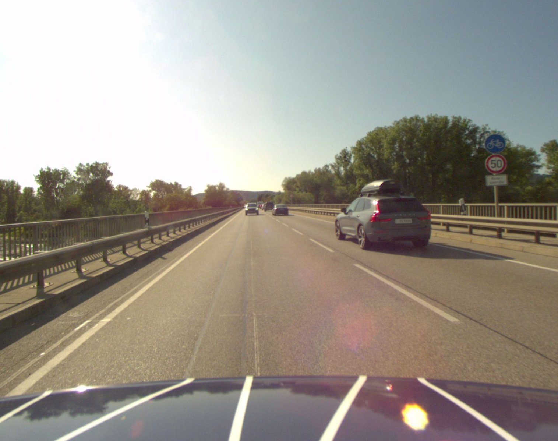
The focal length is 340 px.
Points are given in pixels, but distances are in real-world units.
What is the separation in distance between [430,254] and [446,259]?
790 mm

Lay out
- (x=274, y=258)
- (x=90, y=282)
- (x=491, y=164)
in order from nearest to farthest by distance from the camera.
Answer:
(x=90, y=282), (x=274, y=258), (x=491, y=164)

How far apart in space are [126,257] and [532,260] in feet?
34.2

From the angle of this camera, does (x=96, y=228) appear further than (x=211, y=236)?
No

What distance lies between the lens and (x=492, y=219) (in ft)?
41.3

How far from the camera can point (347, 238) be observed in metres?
12.5

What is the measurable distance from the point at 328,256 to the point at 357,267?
1.68 metres

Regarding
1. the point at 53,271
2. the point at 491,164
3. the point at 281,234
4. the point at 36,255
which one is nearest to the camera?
the point at 53,271

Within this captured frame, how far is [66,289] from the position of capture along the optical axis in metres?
5.96

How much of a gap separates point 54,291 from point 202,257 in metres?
4.86

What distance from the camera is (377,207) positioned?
9.67m

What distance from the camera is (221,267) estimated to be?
349 inches

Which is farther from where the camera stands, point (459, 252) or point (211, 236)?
point (211, 236)

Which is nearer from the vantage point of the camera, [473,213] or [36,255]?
[36,255]

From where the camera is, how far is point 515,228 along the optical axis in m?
9.81

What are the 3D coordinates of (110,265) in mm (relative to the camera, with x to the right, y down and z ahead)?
(-4400, 1167, 8346)

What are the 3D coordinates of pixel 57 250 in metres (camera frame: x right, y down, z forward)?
(-5.57, 0.75, 7.96)

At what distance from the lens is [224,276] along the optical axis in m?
7.55

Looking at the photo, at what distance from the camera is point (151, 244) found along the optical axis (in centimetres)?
1233

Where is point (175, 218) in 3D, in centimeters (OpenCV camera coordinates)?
(-676, -14, 2110)

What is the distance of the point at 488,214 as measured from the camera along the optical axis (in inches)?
498

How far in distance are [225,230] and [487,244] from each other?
14048 mm

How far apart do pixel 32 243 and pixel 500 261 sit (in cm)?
1080
